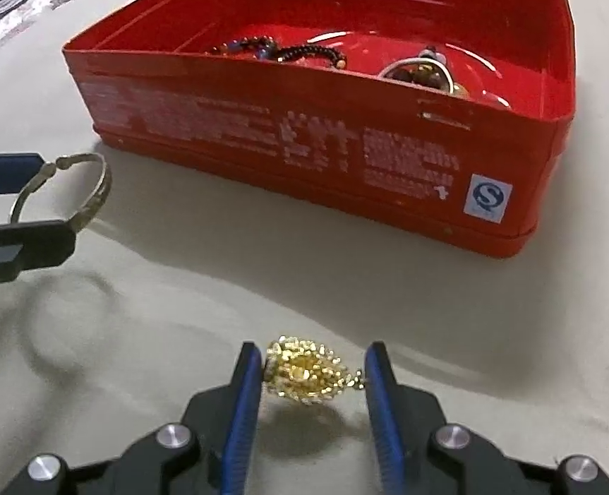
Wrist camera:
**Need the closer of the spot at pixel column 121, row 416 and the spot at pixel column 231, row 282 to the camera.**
The spot at pixel column 121, row 416

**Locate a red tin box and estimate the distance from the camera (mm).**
column 312, row 142, 164 millimetres

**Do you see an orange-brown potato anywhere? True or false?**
False

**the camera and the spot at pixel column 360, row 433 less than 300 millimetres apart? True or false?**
True

